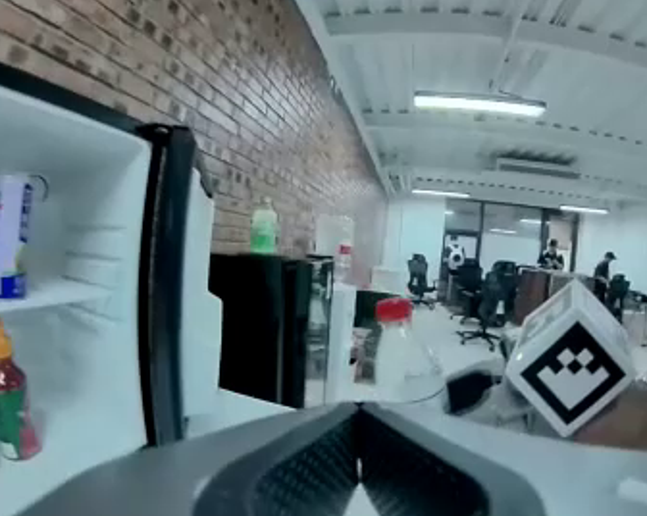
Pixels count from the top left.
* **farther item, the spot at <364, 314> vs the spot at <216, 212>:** The spot at <364, 314>.
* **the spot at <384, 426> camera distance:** 0.1 metres.
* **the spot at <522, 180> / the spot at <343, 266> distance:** 3.9 metres.
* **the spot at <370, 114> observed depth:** 3.5 metres.
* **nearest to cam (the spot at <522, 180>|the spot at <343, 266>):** The spot at <343, 266>.
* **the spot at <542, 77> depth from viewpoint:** 2.0 metres.
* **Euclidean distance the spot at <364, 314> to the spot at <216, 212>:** 2.2 metres.
